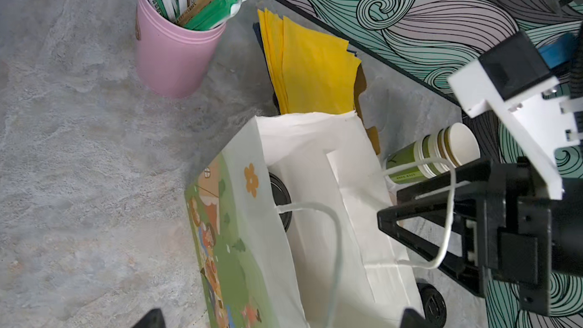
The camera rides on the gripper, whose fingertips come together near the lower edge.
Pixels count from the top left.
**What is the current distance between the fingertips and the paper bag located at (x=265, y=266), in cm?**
13 centimetres

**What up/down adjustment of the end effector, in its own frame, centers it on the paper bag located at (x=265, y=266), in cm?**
8 centimetres down

